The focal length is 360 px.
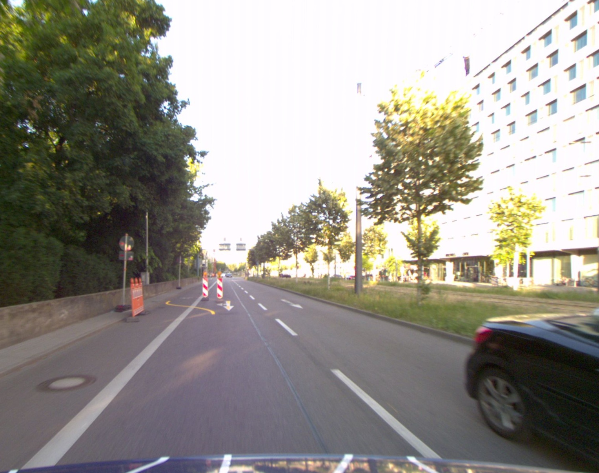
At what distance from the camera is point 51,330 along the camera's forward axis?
758 cm

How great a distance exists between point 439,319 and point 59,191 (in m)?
12.1

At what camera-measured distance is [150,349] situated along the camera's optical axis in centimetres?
710

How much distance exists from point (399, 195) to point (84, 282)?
1178 cm

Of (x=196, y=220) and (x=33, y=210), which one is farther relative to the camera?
(x=196, y=220)

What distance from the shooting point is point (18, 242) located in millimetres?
9603

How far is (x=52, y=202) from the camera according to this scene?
998 cm

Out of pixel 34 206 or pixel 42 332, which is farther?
pixel 34 206

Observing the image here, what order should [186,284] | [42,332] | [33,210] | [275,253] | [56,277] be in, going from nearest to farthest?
[42,332], [33,210], [56,277], [186,284], [275,253]

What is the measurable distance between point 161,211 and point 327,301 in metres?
9.16

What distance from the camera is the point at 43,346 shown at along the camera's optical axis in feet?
21.9

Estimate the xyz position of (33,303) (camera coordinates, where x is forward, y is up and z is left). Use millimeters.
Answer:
(9532, -2008, 8290)

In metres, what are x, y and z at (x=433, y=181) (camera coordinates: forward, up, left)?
(10.99, 1.43, -3.47)

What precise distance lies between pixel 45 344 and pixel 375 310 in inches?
370

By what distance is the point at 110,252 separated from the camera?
54.6 ft

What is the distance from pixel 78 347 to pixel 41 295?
12.5 feet

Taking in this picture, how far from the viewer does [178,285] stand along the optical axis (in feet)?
100

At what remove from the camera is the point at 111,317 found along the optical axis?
11.4 m

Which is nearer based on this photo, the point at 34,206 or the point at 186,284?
the point at 34,206

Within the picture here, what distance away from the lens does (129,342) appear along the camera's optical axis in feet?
25.5

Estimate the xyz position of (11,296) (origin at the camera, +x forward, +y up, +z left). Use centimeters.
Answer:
(834, -159, 791)

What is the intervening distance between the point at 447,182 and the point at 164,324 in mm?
9373

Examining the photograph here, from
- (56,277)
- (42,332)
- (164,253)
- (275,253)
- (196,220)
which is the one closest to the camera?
(42,332)
